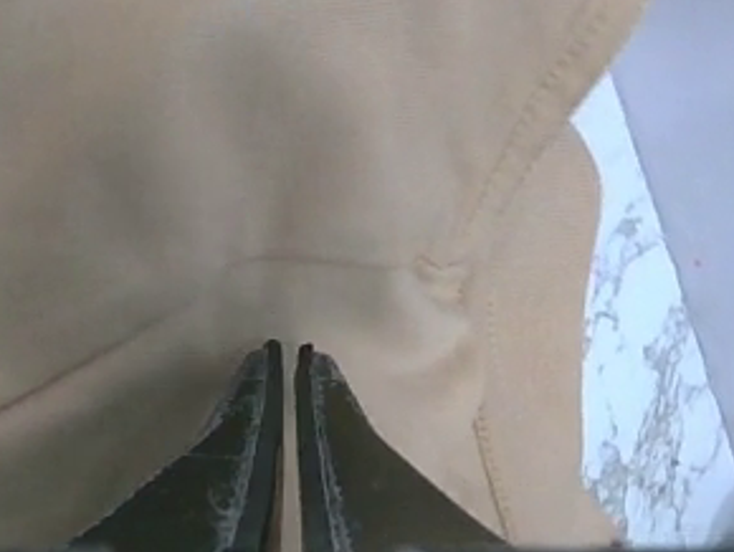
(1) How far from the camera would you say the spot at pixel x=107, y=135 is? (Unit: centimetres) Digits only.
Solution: 12.6
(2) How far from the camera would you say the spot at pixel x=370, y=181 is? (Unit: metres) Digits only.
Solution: 0.150
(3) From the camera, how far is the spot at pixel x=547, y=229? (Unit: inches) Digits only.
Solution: 8.0
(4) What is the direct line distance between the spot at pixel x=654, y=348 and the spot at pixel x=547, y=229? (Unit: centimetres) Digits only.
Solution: 7.3
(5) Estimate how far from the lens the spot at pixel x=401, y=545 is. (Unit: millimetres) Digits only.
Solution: 79
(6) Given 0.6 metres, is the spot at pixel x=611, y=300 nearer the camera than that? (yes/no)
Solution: yes
